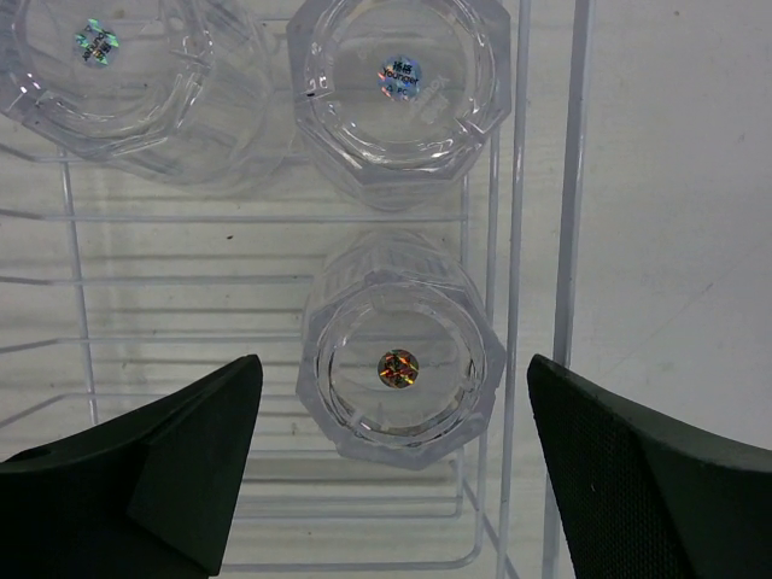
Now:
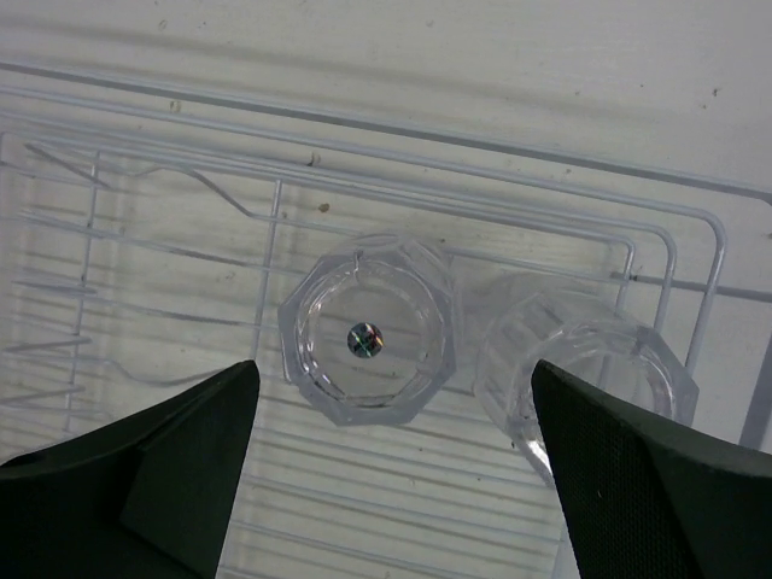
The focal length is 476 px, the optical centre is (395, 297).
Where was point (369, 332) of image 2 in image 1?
[97, 28]
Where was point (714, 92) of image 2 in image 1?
out of view
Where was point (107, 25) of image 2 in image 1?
out of view
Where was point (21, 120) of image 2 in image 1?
out of view
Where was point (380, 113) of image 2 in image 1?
out of view
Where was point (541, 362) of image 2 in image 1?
on the gripper
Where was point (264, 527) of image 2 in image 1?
hidden
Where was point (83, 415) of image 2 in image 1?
out of view
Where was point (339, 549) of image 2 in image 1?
hidden
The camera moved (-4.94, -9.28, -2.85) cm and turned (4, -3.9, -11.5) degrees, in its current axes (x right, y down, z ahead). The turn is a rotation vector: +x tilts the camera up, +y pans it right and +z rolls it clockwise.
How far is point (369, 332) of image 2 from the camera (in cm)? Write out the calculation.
Match in image 1: (97, 28)
Lens distortion: small
With the camera's turn undone = (97, 28) rotated by (-4, 3.9, 11.5) degrees = (202, 32)
Parallax in y = 32 - 332 = -300 px
Pixels from centre = 32 - 297 = -265 px
Depth = (focal length * move down - pixels from centre * move ahead) / parallax = (476 * (-9.28) - (-265) * (-2.85)) / (-300) = (-4417.28 - 755.25) / (-300) = -5172.53 / (-300) = 17.2 cm
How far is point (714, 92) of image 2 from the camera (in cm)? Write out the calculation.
Match in image 1: out of view, so can't triangulate
Depth ~ 25.0 cm
